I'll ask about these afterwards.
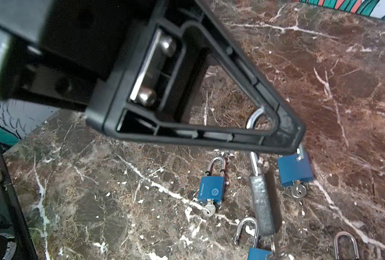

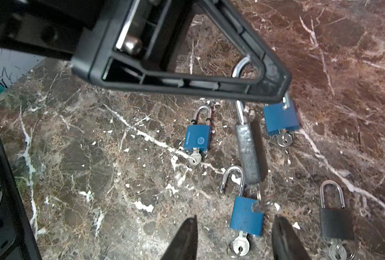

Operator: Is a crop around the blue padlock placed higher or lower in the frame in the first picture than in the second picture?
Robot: lower
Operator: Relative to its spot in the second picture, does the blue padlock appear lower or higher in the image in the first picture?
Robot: lower
